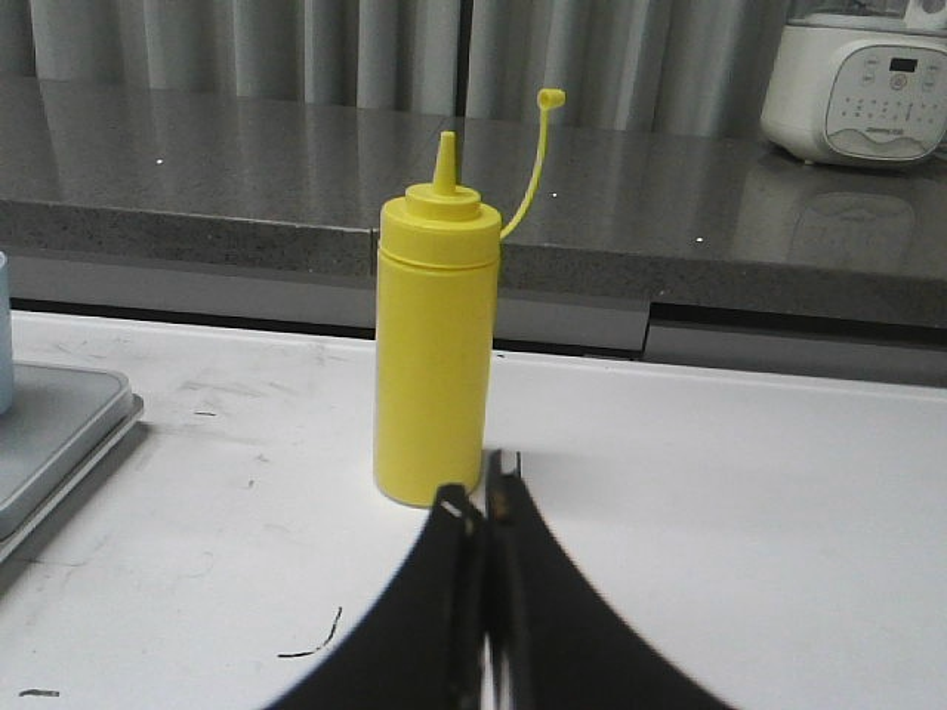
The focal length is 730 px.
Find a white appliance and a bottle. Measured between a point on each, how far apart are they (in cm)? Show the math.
White appliance: at (861, 88), depth ~ 84.9 cm
Bottle: at (432, 354), depth ~ 36.1 cm
Gap in the image plane ~ 55.7 cm
Depth gap = 84.9 - 36.1 = 48.8 cm
Distance = sqrt(gap in the image plane**2 + depth gap**2) = sqrt(55.7**2 + 48.8**2) = 74.1 cm
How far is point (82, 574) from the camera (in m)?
0.348
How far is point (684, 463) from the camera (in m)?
0.470
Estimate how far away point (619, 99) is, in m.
1.124
